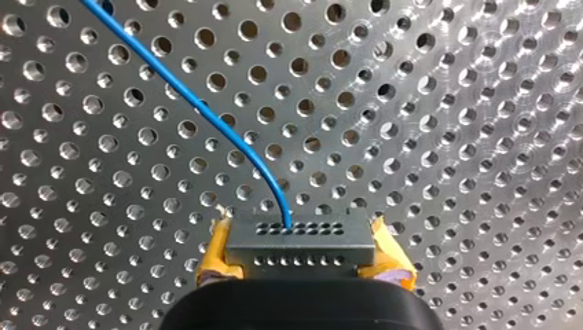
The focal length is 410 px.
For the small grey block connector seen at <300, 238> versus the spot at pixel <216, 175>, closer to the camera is the small grey block connector seen at <300, 238>.
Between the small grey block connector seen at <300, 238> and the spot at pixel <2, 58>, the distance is 166mm.
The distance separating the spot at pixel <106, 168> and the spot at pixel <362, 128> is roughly 133mm.
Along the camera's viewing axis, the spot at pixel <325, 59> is 198mm out.
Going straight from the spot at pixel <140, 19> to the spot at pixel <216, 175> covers 82mm.
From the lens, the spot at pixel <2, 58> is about 189mm away.
